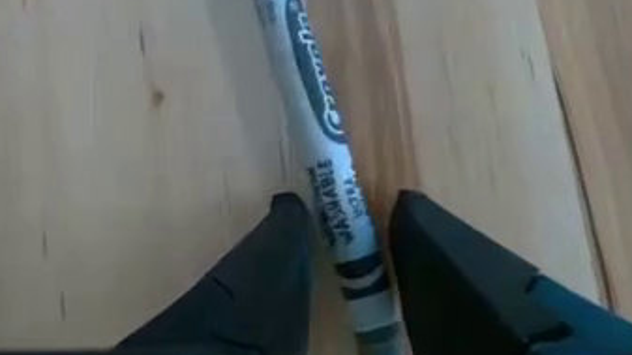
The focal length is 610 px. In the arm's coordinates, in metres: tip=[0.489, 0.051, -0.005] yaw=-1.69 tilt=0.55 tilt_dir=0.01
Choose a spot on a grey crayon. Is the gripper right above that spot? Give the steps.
Grey crayon: pixel (312, 119)
Spot straight below the gripper: (362, 222)
Error right in the image ~ -0.009 m
Error up in the image ~ 0.018 m
Image right, in the arm's axes = (cos(yaw), sin(yaw)) = (cos(-1.69), sin(-1.69)) = (-0.119, -0.993)
Image up, in the arm's axes = (-sin(yaw), cos(yaw)) = (0.993, -0.119)
Move = error right * image right + error up * image up = -0.009 * (-0.119, -0.993) + 0.018 * (0.993, -0.119) = (0.019, 0.007) m
New position = tip + move = (0.489, 0.051) + (0.019, 0.007) = (0.508, 0.058) m
Distance to move = sqrt(0.019**2 + 0.007**2) = 0.02025 m
Lined up (within 0.02 m)? 0.02025 >= 0.02, so no
